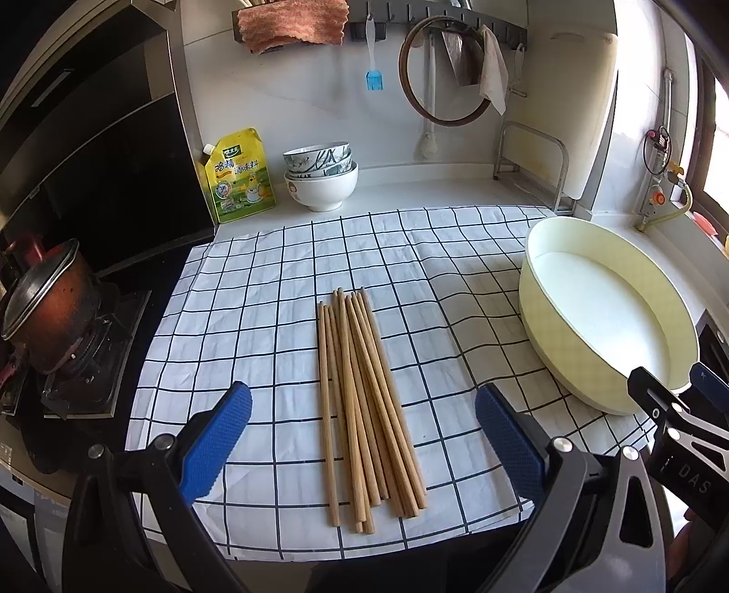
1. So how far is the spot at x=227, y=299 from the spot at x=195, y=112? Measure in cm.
About 39.9 centimetres apart.
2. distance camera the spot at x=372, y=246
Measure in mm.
Roughly 406 millimetres from the viewpoint.
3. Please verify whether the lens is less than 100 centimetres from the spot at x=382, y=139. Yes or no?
yes
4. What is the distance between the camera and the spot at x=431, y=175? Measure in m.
The camera is 0.590 metres from the spot at x=431, y=175.
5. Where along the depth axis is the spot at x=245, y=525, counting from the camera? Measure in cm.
Its depth is about 15.9 centimetres.
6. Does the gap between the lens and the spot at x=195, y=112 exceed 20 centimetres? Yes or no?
yes
